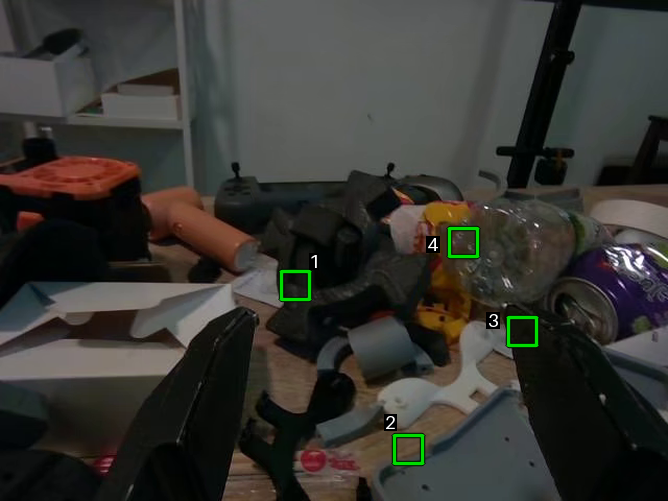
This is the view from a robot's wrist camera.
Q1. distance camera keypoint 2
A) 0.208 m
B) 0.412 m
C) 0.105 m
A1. A

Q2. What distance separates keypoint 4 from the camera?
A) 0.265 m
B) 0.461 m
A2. A

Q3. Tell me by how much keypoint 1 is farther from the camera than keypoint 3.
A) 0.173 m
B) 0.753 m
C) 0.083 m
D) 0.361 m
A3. A

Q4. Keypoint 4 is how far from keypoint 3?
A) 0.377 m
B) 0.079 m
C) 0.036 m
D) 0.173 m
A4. D

